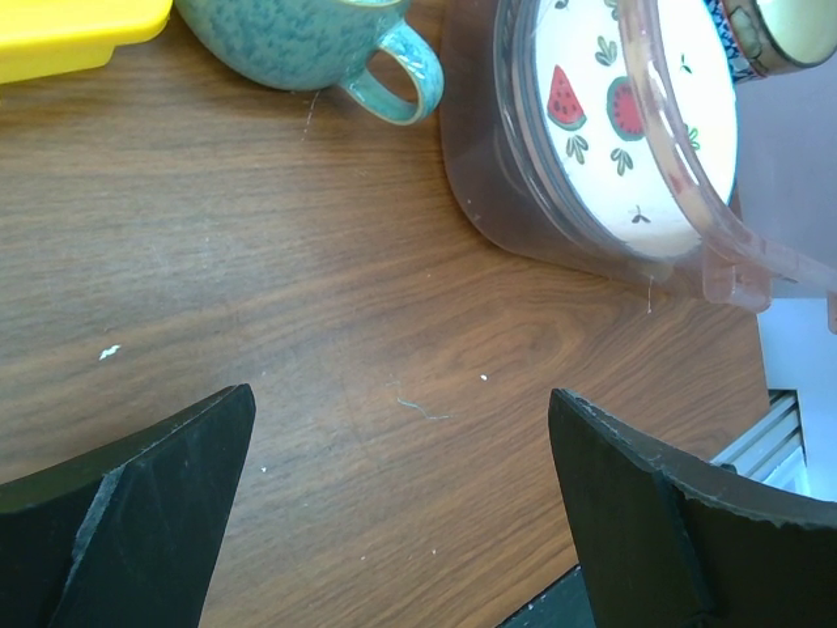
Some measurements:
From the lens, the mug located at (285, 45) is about 21 centimetres away.
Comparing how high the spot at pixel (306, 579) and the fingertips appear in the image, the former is lower.
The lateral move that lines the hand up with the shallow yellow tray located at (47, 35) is 11 centimetres to the left.
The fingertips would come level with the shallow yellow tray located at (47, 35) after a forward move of 9 centimetres.
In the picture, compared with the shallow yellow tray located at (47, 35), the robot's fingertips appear lower.
